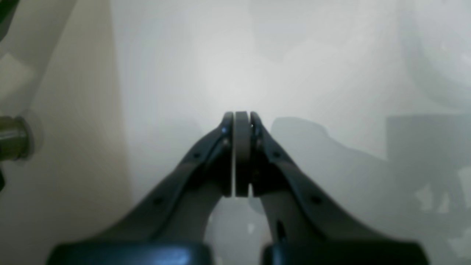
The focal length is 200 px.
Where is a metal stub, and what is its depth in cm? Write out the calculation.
Position in the image: (11, 137)
Edge pixels: (16, 117), (16, 159)
Apparent size = 159 - 117 = 42 px
Actual size ≈ 5.7 cm
Depth = focal length · actual size / apparent size = 200 · 5.7 / 42 = 27.1 cm
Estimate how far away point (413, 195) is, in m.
0.120
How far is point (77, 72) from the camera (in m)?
0.216
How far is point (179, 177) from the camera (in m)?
0.071
